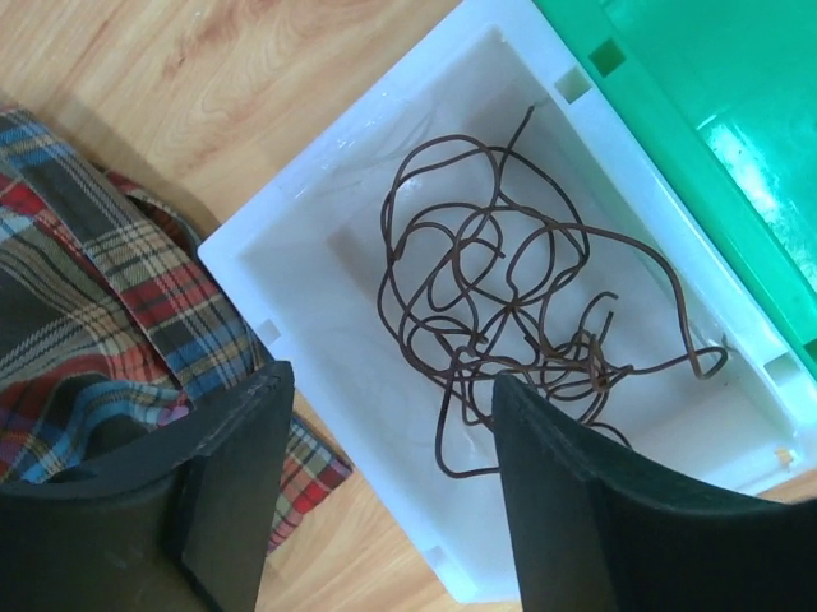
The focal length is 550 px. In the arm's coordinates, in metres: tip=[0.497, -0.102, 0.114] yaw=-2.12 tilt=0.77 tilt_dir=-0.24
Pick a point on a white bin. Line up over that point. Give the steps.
White bin: pixel (739, 427)
Where the gripper would land: (453, 326)
Gap right in the image ≈ 0.106 m
Gap up in the image ≈ -0.025 m
Image right, in the arm's axes = (cos(yaw), sin(yaw)) = (cos(-2.12), sin(-2.12)) = (-0.522, -0.853)
Image up, in the arm's axes = (-sin(yaw), cos(yaw)) = (0.853, -0.522)
Move = gap right × image right + gap up × image up = 0.106 × (-0.522, -0.853) + (-0.025) × (0.853, -0.522) = (-0.077, -0.077) m
Goal = tip + move = (0.497, -0.102) + (-0.077, -0.077) = (0.420, -0.179) m
Length of the move = √((-0.077)² + (-0.077)²) = 0.109 m
Lined up to begin with (within 0.02 m)? 0.109 ≥ 0.02, so no
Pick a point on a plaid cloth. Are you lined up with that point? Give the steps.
Plaid cloth: pixel (44, 328)
Where the gripper would land: (453, 326)
Gap right in the image ≈ -0.134 m
Gap up in the image ≈ 0.003 m
Image right, in the arm's axes = (cos(yaw), sin(yaw)) = (cos(-2.12), sin(-2.12)) = (-0.522, -0.853)
Image up, in the arm's axes = (-sin(yaw), cos(yaw)) = (0.853, -0.522)
Move = gap right × image right + gap up × image up = -0.134 × (-0.522, -0.853) + 0.003 × (0.853, -0.522) = (0.073, 0.113) m
Goal = tip + move = (0.497, -0.102) + (0.073, 0.113) = (0.570, 0.011) m
Length of the move = √(0.073² + 0.113²) = 0.135 m
Lined up (within 0.02 m)? 0.135 ≥ 0.02, so no
